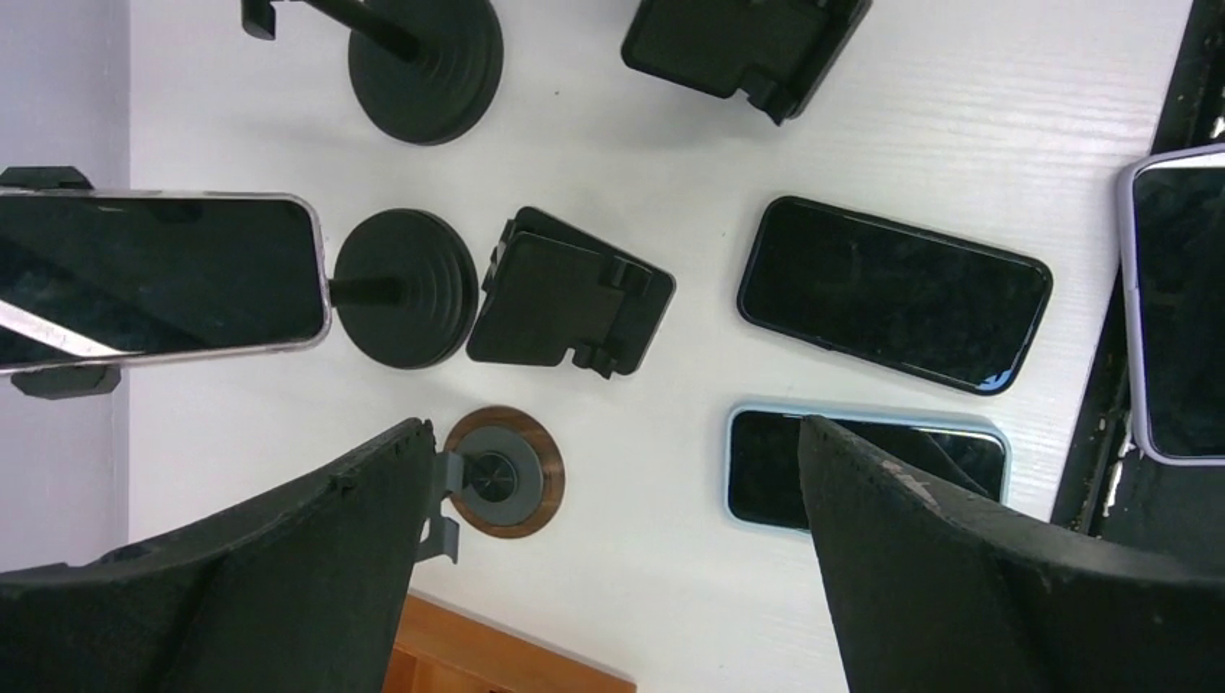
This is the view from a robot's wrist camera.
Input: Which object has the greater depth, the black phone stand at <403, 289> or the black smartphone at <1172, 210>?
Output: black phone stand
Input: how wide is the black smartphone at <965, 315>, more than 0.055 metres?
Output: yes
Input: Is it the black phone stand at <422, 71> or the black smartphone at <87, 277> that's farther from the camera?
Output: black phone stand
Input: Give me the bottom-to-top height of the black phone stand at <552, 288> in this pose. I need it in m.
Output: 0.112
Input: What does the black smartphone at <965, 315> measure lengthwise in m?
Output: 0.152
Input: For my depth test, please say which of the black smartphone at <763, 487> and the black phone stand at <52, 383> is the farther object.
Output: black smartphone
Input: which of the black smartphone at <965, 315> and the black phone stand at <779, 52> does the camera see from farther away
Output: black smartphone
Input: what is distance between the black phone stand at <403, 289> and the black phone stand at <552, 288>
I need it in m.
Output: 0.155
